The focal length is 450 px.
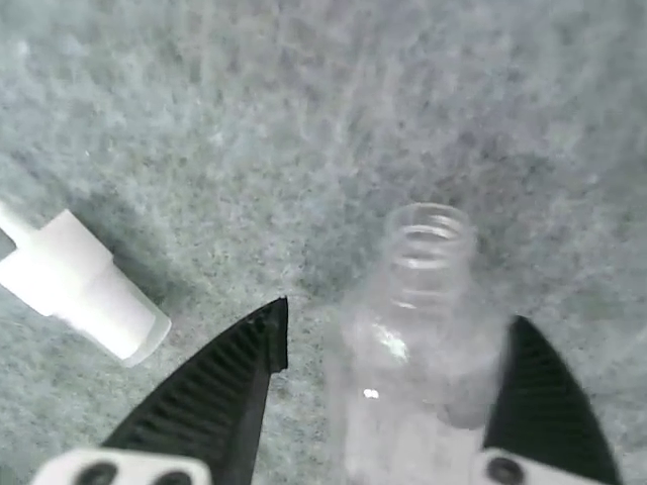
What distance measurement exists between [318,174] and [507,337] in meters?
0.06

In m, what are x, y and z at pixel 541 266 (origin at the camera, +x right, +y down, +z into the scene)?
(0.053, 0.006, 0.117)

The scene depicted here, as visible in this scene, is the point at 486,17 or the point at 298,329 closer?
the point at 486,17

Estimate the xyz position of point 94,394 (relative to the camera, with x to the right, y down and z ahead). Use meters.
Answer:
(-0.083, 0.053, 0.160)

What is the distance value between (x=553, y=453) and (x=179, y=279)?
100 mm

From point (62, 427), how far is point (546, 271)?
0.581 ft

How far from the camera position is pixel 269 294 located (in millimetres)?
130

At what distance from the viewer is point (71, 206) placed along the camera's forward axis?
0.12m

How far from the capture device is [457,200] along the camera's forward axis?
0.11 metres

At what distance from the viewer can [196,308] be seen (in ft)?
0.44

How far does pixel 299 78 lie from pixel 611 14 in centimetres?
6.2

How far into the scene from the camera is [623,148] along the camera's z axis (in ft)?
0.33

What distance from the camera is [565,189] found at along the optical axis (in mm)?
106

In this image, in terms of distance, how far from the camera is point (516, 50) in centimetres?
9.2

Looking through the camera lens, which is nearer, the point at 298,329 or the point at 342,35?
the point at 342,35

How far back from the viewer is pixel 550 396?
3.67 inches

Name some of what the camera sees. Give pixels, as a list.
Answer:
- clear bottle (430,304)
